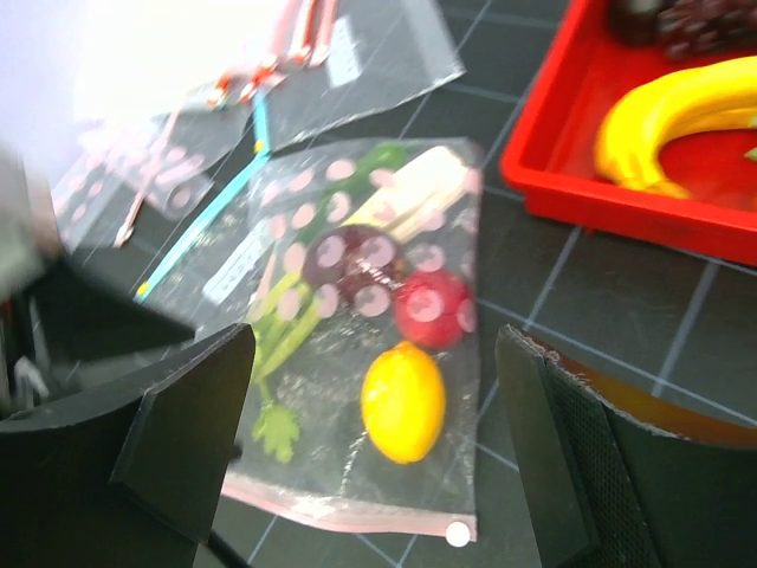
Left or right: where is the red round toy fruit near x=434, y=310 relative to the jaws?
right
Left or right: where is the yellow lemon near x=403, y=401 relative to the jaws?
right
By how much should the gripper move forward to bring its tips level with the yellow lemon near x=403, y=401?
2.6 in
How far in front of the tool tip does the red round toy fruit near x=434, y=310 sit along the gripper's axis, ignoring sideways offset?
4.9 in
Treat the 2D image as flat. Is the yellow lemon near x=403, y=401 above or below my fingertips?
below
